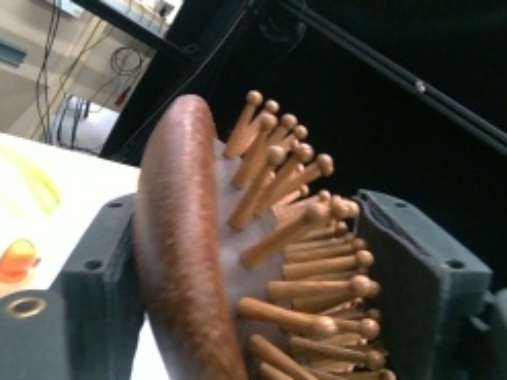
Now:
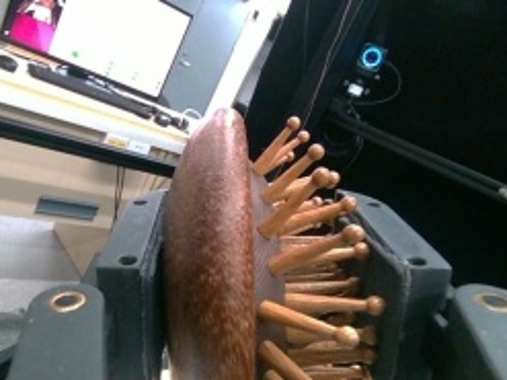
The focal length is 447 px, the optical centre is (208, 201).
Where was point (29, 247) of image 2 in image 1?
out of view
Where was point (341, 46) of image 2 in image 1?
out of view
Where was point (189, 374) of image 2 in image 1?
on the gripper
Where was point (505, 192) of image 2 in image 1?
[421, 87]
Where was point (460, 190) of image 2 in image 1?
[383, 84]
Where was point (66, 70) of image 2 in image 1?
out of view
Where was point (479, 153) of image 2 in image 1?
[407, 51]
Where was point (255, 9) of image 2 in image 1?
out of view
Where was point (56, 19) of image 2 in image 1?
out of view
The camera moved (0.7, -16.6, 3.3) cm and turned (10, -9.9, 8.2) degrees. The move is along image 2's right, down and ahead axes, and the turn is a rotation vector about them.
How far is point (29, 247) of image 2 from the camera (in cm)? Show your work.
In image 1: out of view, so can't triangulate
Depth by eye ~ 188.0 cm
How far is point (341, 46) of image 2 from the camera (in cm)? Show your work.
In image 1: out of view, so can't triangulate
Depth by eye ~ 130.4 cm
